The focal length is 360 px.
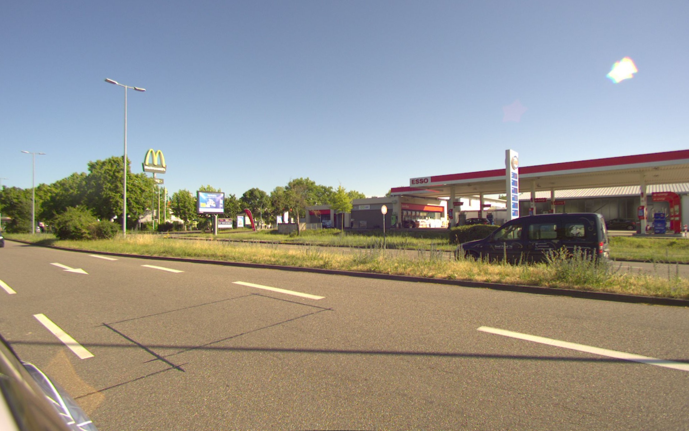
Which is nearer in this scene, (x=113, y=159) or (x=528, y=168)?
(x=528, y=168)

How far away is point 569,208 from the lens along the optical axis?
48.8m

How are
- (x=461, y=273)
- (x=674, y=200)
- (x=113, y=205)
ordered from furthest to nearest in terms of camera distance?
(x=113, y=205)
(x=674, y=200)
(x=461, y=273)

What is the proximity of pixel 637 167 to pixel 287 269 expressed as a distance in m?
28.5

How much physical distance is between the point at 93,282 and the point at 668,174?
135ft

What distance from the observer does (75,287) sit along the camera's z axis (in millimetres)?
8789

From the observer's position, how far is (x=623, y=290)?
257 inches

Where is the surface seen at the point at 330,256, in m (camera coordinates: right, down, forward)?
(-0.30, 1.37, 12.04)

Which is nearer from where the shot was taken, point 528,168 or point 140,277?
point 140,277

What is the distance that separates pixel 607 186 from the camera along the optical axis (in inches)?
1572

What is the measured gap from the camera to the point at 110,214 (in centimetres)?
7359

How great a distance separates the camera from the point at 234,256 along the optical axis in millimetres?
13011

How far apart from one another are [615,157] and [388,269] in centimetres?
2706

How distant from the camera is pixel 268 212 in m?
66.8

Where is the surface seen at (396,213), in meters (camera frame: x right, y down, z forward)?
(7.61, -0.16, 47.52)

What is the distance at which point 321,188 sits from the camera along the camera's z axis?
77.1 meters

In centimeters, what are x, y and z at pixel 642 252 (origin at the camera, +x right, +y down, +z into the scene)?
(734, 89, 866)

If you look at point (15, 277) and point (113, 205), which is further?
point (113, 205)

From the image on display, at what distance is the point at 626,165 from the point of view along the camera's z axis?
87.7 feet

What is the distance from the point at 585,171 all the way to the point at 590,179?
6.94 metres

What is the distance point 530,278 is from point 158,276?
9.57m

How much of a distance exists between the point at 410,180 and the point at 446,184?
423 cm

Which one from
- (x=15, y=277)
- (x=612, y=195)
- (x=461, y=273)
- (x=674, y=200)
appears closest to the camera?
(x=461, y=273)
